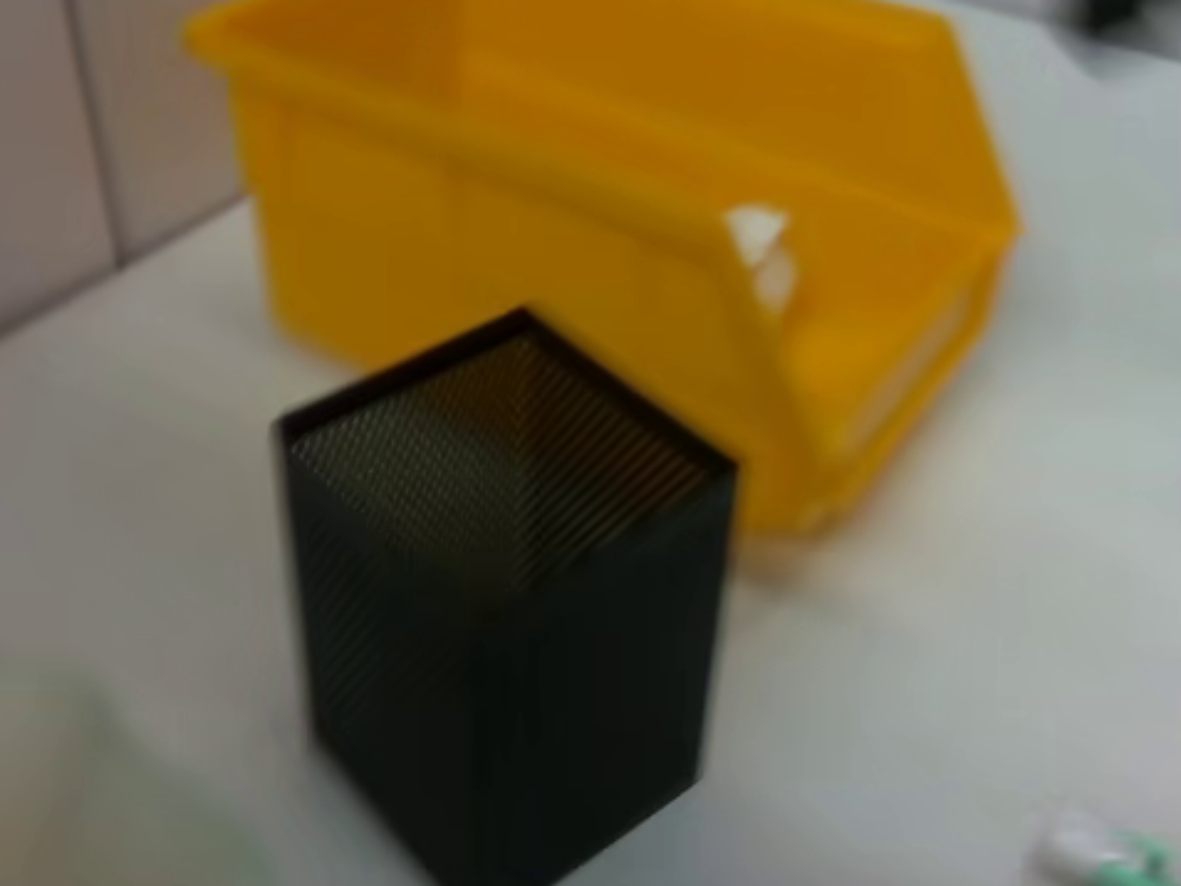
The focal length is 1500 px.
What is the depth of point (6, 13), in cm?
46.9
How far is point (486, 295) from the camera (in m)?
0.440
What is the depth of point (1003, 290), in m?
0.557
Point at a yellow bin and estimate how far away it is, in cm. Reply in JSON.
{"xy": [503, 105], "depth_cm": 55.3}
